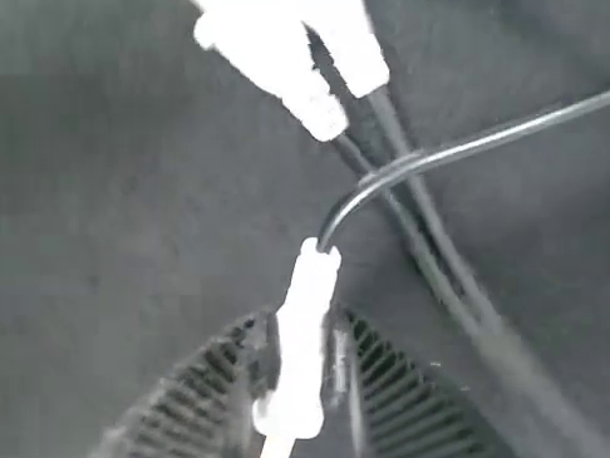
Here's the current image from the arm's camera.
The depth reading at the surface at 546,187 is 5.6 inches.
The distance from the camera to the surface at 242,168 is 5.7 inches.
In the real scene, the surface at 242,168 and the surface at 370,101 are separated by 1.4 inches, point to point.
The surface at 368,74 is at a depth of 5.2 inches.
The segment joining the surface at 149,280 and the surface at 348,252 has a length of 2.1 inches.
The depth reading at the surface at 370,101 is 5.4 inches.
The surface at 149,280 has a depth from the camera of 6.0 inches.
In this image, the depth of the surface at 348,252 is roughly 5.8 inches.
